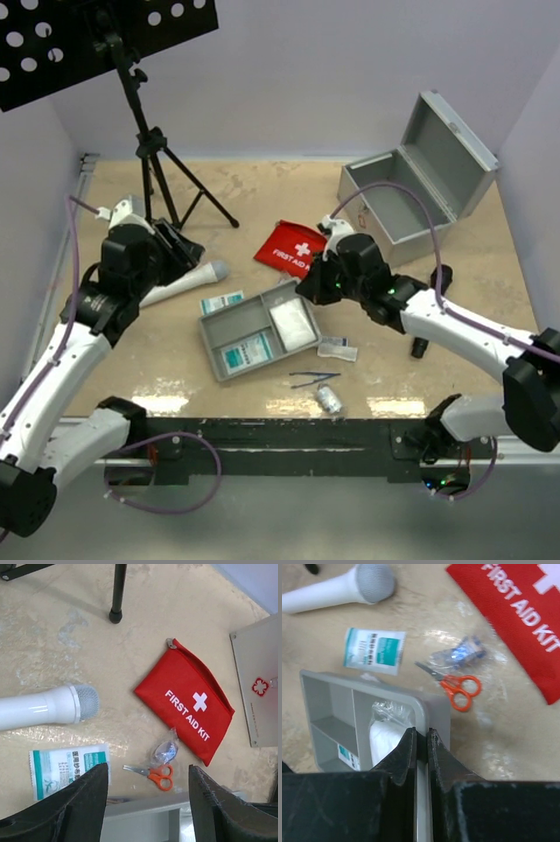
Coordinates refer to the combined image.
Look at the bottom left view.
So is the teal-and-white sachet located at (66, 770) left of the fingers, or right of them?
left

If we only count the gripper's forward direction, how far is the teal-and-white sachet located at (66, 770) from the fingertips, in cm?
approx. 10 cm

